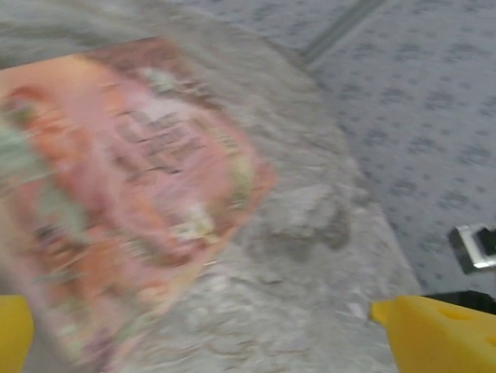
Counting only the direction the gripper points, the pink book @ (90, 174) is ahead of the jaw tips by 14 cm.
Measured left/right from the fingertips, the pink book @ (90, 174) sits 7 cm to the left.
